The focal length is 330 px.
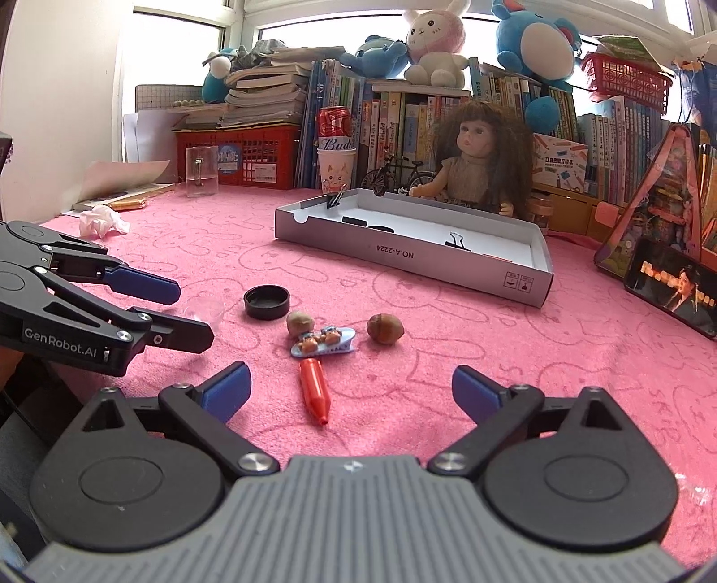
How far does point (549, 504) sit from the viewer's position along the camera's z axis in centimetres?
3.9

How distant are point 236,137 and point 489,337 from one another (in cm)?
73.1

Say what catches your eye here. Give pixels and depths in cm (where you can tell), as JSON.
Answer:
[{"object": "black cap", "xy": [266, 302], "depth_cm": 24.2}, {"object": "shallow white box lid", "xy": [416, 258], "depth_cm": 31.4}, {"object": "clear plastic half-shell", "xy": [206, 310]}, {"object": "crumpled tissue", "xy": [101, 220], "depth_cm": 36.1}, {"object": "blue bear hair clip", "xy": [323, 341], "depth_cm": 19.7}]

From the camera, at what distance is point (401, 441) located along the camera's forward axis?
0.145 metres

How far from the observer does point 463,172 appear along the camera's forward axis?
533mm

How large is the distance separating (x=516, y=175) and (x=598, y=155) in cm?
22.3

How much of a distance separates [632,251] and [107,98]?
1.060m

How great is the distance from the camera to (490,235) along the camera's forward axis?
0.480 meters

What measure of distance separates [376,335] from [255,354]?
0.077 m

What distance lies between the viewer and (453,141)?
0.534 meters

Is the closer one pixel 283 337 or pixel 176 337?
pixel 176 337

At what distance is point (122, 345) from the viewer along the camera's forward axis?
110 millimetres

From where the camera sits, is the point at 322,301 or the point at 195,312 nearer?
the point at 195,312

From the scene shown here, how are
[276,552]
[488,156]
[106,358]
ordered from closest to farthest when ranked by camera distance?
[276,552], [106,358], [488,156]

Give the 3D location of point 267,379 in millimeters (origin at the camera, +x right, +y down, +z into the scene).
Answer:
(-49, 52, 176)

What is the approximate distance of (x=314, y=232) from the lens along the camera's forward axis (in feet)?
1.164

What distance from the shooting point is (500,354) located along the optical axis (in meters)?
0.213

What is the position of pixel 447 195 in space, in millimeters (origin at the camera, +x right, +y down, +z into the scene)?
(165, -162, 568)
